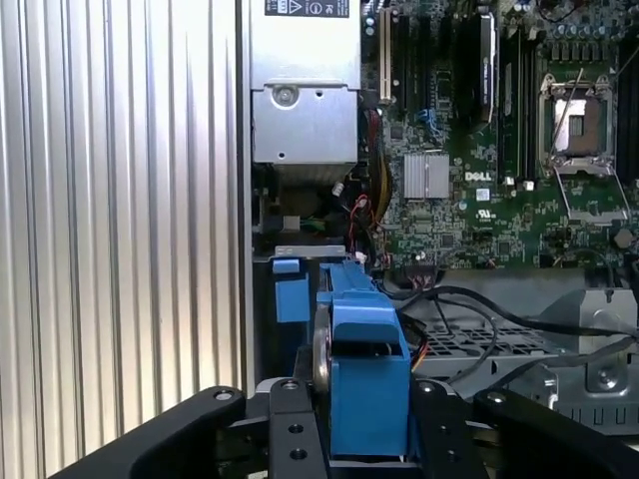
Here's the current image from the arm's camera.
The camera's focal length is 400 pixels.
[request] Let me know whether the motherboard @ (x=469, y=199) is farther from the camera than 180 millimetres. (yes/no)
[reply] yes
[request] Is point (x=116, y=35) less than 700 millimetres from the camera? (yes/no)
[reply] yes
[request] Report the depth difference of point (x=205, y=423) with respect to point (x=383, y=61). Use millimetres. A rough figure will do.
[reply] approximately -273 millimetres
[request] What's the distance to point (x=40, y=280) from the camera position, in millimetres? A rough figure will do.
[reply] approximately 398 millimetres
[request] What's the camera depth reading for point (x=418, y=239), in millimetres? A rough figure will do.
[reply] approximately 389 millimetres
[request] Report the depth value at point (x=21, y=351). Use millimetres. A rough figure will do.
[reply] approximately 401 millimetres
